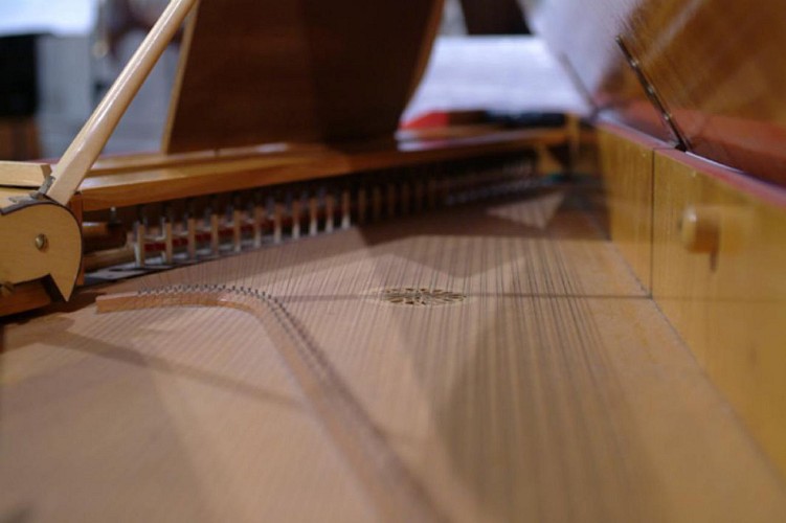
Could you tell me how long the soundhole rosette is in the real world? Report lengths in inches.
3.1 in.

